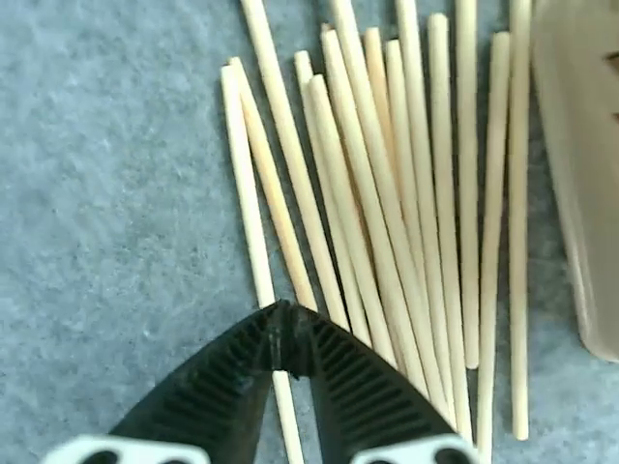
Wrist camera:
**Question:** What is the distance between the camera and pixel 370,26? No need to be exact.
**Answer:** In this image, the depth of pixel 370,26 is roughly 5 inches.

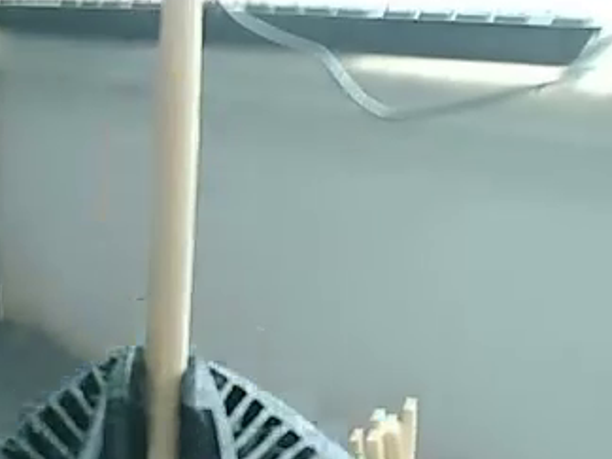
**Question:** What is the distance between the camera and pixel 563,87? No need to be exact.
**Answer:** In this image, the depth of pixel 563,87 is roughly 16 inches.

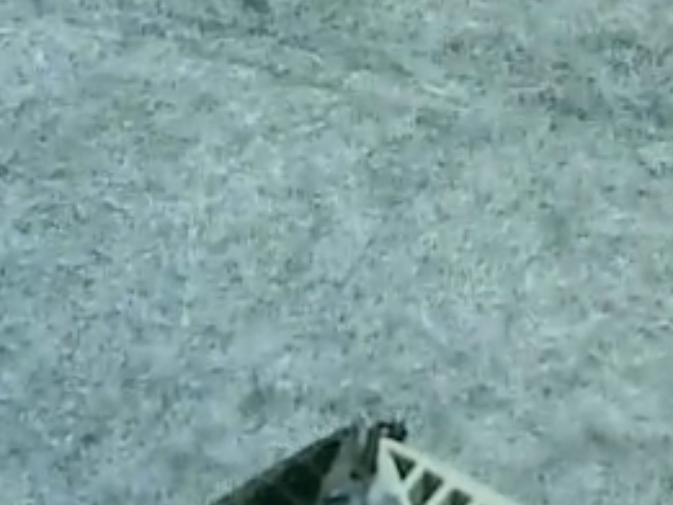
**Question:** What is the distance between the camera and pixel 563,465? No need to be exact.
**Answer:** In this image, the depth of pixel 563,465 is roughly 7 inches.

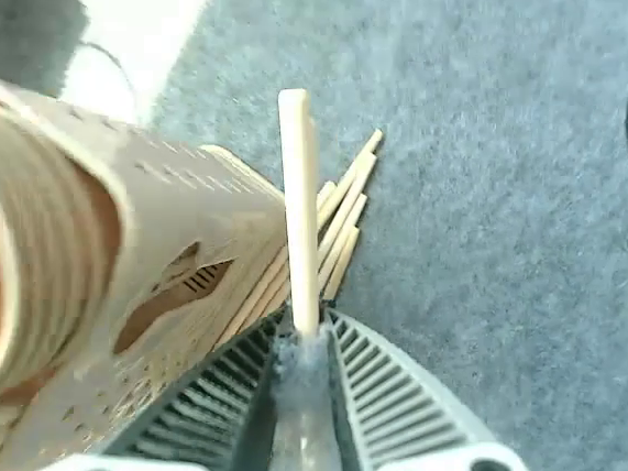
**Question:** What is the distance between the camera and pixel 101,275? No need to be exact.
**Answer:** In this image, the depth of pixel 101,275 is roughly 5 inches.

